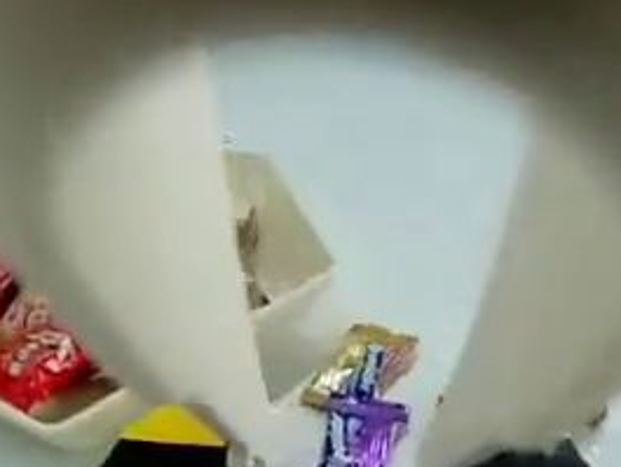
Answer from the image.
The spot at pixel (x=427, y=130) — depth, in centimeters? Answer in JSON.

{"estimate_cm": 41.7}

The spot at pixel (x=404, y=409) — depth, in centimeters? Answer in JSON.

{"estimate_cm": 15.0}

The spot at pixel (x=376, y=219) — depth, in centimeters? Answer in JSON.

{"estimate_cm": 27.8}

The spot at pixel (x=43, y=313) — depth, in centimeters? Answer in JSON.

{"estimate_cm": 15.9}

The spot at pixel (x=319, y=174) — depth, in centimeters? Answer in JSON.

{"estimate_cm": 32.8}

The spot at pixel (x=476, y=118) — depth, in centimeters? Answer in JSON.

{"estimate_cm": 45.5}

